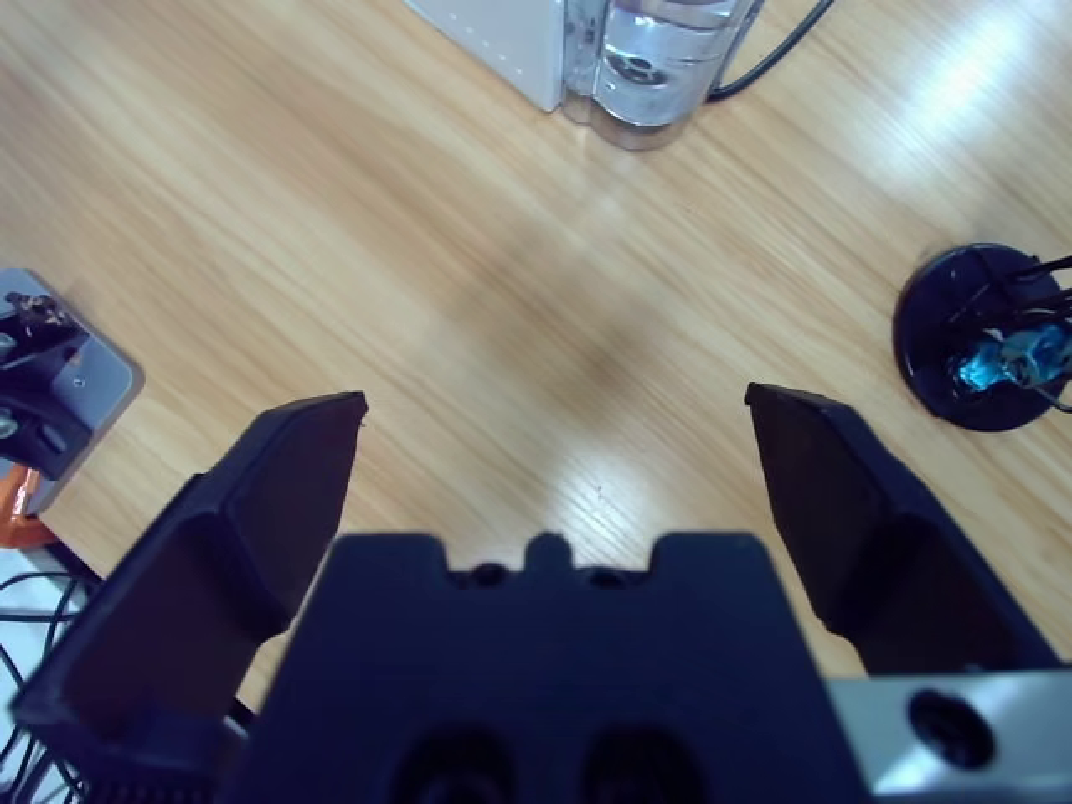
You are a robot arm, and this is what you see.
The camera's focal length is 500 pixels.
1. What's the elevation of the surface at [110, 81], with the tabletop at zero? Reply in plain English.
Relative to the tabletop, the height of the surface at [110, 81] is 0.0 cm.
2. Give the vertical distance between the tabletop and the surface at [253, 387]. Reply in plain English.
Measured up from the tabletop, the surface at [253, 387] is at 0.0 cm.
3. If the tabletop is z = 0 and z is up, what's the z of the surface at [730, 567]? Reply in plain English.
The surface at [730, 567] is 23.6 cm above the tabletop.
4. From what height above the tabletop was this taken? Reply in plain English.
The camera is 29.2 cm above the tabletop.
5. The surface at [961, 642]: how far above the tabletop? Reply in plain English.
The surface at [961, 642] is 22.8 cm above the tabletop.
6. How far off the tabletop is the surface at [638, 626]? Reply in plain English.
Relative to the tabletop, the height of the surface at [638, 626] is 24.1 cm.
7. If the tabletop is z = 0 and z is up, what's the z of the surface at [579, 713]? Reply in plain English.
Measured up from the tabletop, the surface at [579, 713] is at 24.8 cm.
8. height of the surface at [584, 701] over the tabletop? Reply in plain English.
Relative to the tabletop, the height of the surface at [584, 701] is 24.7 cm.
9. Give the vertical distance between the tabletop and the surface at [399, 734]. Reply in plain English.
Measured up from the tabletop, the surface at [399, 734] is at 24.9 cm.
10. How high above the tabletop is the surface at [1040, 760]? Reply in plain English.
The surface at [1040, 760] is 25.0 cm above the tabletop.
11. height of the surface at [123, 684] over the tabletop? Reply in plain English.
Measured up from the tabletop, the surface at [123, 684] is at 23.3 cm.
